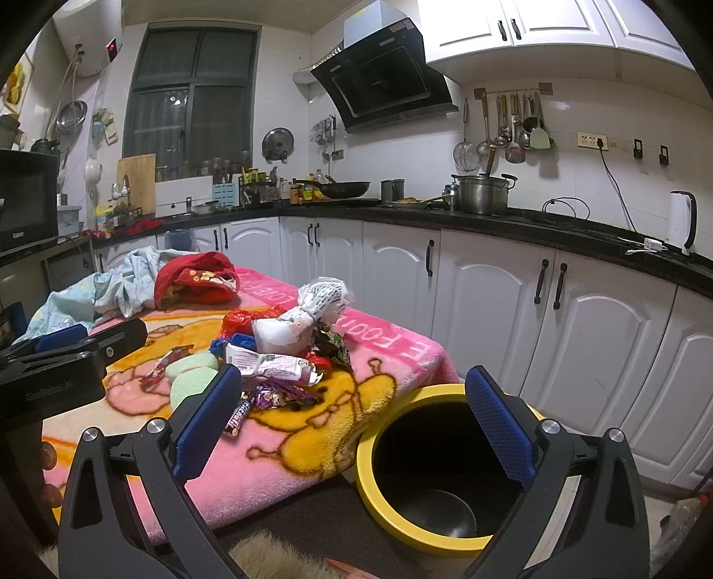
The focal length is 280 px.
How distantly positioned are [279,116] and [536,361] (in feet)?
8.38

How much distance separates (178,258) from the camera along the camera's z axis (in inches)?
22.34

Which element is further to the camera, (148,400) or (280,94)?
(280,94)

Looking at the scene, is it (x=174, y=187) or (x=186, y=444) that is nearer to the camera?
(x=186, y=444)

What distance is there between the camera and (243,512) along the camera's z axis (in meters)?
0.17

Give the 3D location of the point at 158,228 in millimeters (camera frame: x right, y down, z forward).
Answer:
(-1129, -369, 1257)

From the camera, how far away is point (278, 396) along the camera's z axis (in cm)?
29.4

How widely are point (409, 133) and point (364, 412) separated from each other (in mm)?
1641

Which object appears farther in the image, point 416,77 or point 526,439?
point 416,77

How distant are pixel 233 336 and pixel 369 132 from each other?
182.5 cm

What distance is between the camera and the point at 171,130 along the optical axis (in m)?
1.60

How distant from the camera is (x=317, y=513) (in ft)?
0.67

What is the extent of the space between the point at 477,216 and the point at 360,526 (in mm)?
873

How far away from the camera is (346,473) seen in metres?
0.26

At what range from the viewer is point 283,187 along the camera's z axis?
2166 millimetres

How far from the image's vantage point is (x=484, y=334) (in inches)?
31.94

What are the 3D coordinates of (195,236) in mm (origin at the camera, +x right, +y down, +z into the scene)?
(-949, -332, 1421)

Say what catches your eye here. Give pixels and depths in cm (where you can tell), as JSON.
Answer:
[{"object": "yellow-rimmed bin", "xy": [427, 472]}, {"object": "cabinets", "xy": [481, 311], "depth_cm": 80.6}]
